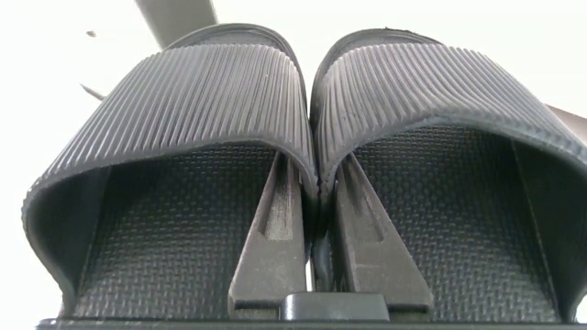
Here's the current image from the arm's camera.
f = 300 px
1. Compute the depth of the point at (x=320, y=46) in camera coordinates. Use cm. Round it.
It's 29 cm away.
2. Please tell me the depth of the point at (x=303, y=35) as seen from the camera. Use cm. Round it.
Depth: 30 cm.
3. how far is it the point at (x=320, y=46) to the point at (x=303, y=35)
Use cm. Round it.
Around 2 cm.
